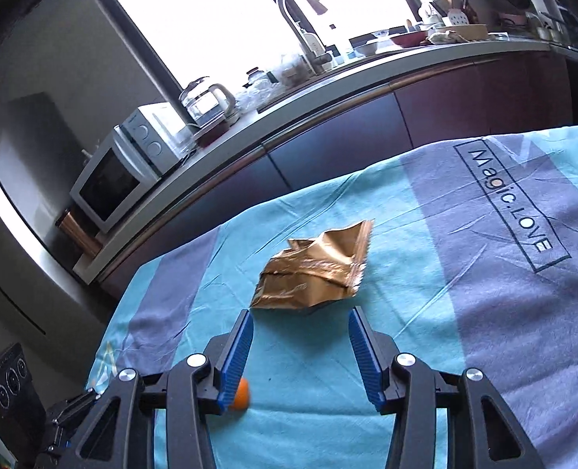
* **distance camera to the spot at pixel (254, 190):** 56.5 centimeters
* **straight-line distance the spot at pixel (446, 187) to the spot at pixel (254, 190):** 44.8 centimeters
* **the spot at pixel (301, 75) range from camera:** 80.9 centimeters
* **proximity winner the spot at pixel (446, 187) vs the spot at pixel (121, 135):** The spot at pixel (446, 187)
